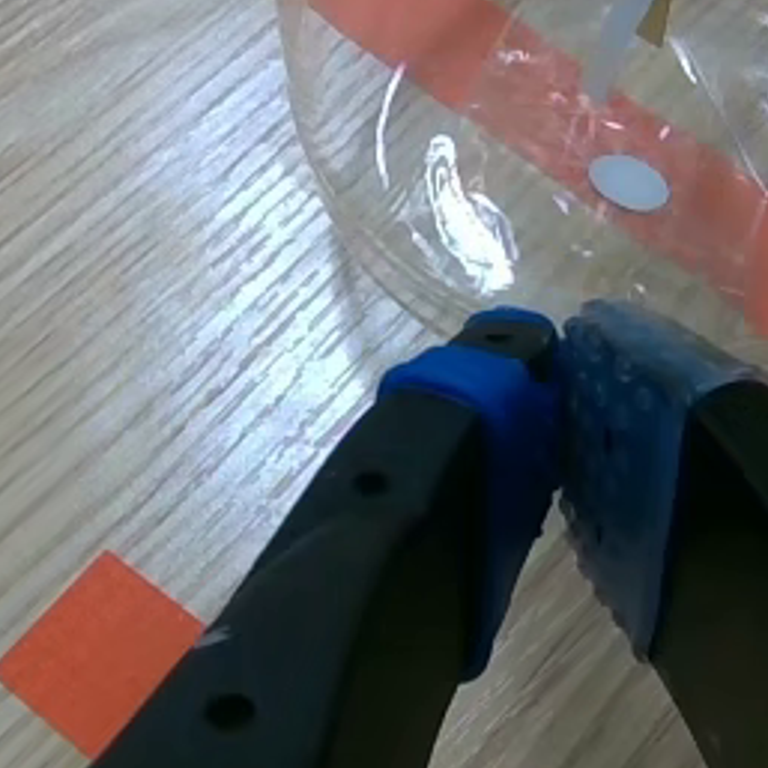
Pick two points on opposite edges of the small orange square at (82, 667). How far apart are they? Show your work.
Real span: about 1.9 cm
Edge pixels: (42, 715), (153, 586)
Apparent span = sqrt((153 - 42)^2 + (715 - 586)^2) = 170 px
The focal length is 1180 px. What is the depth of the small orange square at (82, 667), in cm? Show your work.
Distance from the camera = focal length * real span / apparent span = 1180 * 1.9 / 170 = 13.2 cm
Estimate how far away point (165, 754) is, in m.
0.064
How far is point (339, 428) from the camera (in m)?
0.156
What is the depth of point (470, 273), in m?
0.167
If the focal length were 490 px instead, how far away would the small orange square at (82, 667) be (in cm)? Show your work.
Distance from the camera = focal length * real span / apparent span = 490 * 1.9 / 170 = 5.5 cm
